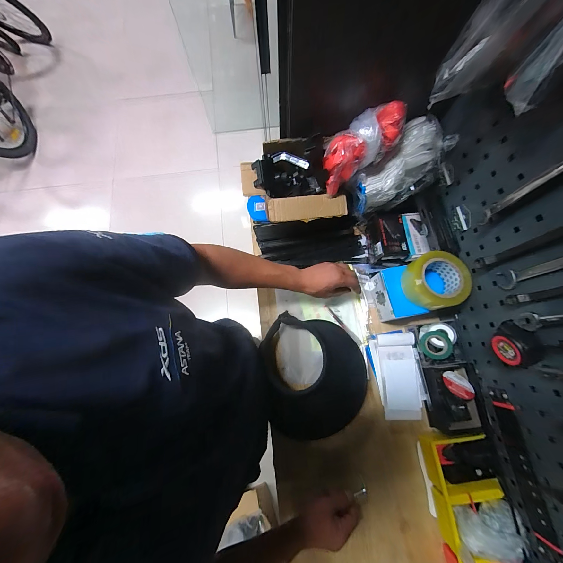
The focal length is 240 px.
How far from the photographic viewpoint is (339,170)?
504 millimetres

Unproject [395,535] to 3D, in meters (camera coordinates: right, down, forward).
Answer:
(0.244, 0.541, 0.511)

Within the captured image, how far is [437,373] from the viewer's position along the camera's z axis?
0.563 meters

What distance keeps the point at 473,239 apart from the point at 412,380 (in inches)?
13.12

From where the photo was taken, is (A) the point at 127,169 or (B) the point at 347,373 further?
(A) the point at 127,169

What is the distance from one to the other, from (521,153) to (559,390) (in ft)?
1.229

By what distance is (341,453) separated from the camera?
1.766 ft

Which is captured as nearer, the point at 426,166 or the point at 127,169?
the point at 426,166

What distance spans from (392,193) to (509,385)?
450 mm

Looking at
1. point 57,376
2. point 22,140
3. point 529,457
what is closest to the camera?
point 57,376

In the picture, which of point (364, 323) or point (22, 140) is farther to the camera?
point (22, 140)

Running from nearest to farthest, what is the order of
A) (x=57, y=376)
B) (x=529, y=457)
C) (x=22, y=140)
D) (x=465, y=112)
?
(x=57, y=376)
(x=529, y=457)
(x=465, y=112)
(x=22, y=140)

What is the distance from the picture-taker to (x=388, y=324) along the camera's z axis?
62.4 centimetres

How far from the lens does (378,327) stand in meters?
0.617

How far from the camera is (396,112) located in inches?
17.91

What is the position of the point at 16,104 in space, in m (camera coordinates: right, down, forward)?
(-1.742, -1.162, 1.578)

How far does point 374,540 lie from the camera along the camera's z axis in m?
0.511

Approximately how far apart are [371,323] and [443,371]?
189mm

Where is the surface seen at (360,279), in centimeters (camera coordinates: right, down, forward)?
(21.8, -0.5, 66.0)

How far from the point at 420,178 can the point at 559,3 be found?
0.298 meters

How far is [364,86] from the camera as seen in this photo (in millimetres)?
501

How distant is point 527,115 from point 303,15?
37.7 cm

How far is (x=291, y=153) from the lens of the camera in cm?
57.0
